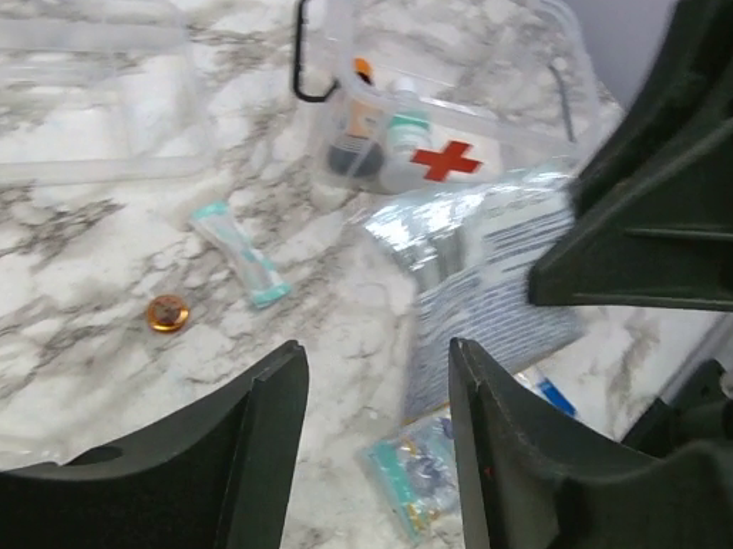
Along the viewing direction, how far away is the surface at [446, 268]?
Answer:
Roughly 0.152 metres
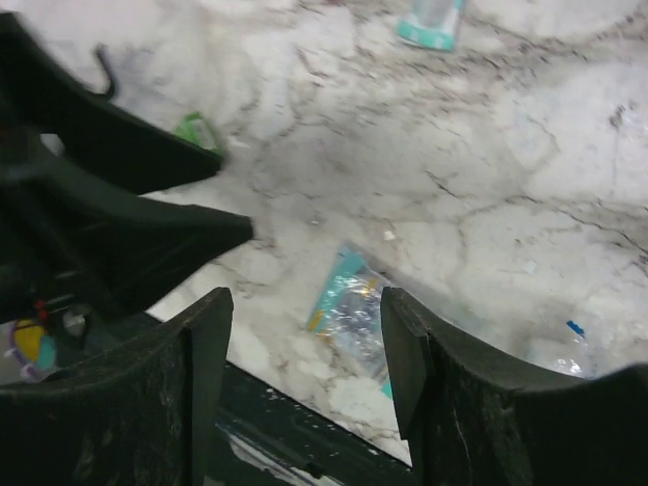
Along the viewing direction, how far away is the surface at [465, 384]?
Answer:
Roughly 0.067 metres
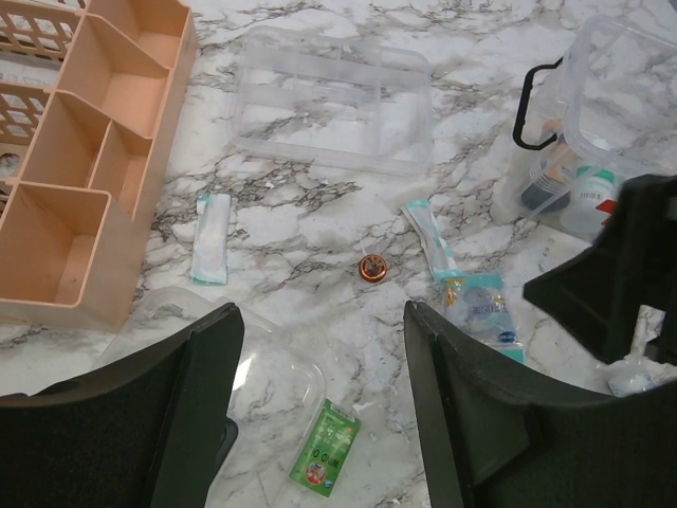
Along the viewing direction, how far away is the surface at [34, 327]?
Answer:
Roughly 0.331 metres
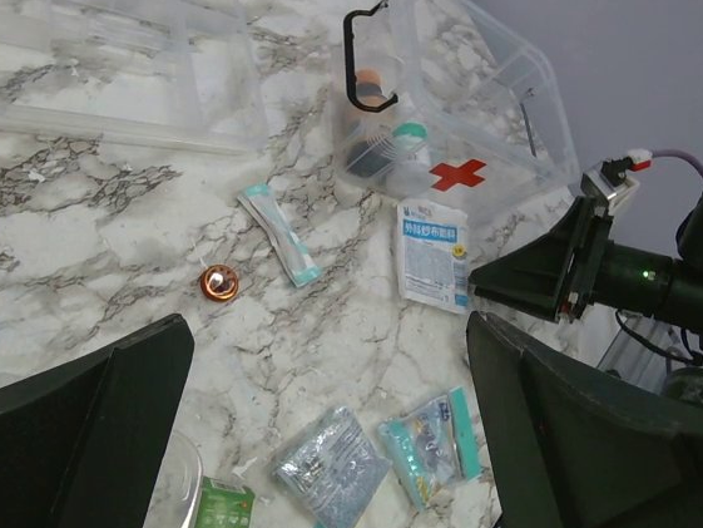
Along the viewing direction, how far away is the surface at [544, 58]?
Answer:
Roughly 0.518 metres
